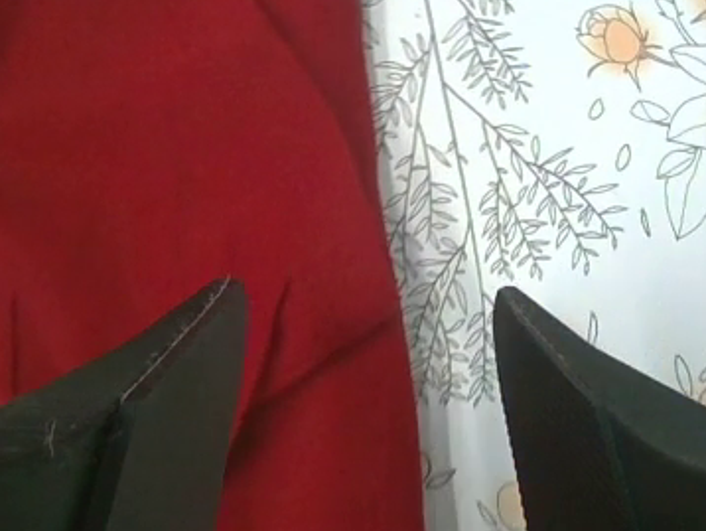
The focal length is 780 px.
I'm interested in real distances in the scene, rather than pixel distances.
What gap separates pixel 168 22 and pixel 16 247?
0.084m

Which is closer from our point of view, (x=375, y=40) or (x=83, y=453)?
(x=83, y=453)

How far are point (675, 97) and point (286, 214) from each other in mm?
114

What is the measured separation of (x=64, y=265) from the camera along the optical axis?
0.778ft

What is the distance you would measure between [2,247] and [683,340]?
203mm

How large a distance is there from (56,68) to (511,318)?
7.02 inches

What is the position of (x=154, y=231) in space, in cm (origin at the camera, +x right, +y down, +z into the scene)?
(-5.9, -1.0, 23.1)

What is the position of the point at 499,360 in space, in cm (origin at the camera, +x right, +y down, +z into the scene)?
(2.6, 1.7, 13.9)

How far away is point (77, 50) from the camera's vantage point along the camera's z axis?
0.238m

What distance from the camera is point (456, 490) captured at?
0.713 feet

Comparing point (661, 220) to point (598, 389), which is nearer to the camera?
point (598, 389)

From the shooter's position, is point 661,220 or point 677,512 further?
point 661,220

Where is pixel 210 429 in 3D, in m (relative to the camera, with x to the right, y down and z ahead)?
(-0.022, 0.025, 0.122)

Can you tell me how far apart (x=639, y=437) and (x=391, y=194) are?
15.6cm

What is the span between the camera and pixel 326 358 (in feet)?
0.718

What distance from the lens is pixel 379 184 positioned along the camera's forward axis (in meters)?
0.227

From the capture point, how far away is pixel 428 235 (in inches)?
8.78

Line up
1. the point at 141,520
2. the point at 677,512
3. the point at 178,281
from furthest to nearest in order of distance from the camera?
the point at 178,281 → the point at 141,520 → the point at 677,512

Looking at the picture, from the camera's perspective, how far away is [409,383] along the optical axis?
0.690 feet

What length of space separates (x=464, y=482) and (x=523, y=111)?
0.105 meters

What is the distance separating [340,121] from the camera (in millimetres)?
220

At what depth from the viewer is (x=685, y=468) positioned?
0.208 ft

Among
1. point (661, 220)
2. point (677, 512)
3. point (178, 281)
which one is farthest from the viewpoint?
point (178, 281)
